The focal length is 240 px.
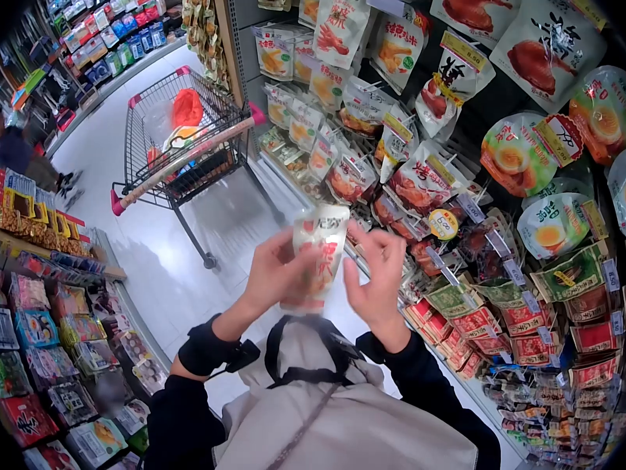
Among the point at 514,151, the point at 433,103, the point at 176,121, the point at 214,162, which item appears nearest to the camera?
the point at 514,151

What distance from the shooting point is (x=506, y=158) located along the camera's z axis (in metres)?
0.384

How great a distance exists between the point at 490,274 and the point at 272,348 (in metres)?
0.691

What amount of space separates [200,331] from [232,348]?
5.4 cm

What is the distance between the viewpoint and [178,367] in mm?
289

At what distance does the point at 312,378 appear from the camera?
374 mm

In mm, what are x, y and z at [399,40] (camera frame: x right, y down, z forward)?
(206, -469, 410)

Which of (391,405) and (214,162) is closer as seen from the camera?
(391,405)

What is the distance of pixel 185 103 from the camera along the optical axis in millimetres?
987

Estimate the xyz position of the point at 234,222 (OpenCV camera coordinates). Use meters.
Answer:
(-0.474, -0.075, 1.404)

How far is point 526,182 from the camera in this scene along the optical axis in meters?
0.374

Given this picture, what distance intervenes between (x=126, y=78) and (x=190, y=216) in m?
1.570

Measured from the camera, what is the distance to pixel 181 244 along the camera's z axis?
1.381 m

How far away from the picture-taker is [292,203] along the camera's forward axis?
1.473 metres

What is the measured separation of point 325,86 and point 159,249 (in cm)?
134.3

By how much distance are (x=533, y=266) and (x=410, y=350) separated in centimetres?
55.7

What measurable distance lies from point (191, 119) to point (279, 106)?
1.537 feet

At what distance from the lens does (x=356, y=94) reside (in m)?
0.601

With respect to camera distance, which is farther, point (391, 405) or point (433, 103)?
point (433, 103)

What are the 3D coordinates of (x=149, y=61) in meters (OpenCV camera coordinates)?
(-1.475, -1.582, 1.361)

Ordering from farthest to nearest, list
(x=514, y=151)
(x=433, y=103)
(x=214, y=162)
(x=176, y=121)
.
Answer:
(x=176, y=121)
(x=214, y=162)
(x=433, y=103)
(x=514, y=151)

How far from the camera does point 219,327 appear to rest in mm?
282

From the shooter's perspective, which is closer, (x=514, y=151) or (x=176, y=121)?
(x=514, y=151)
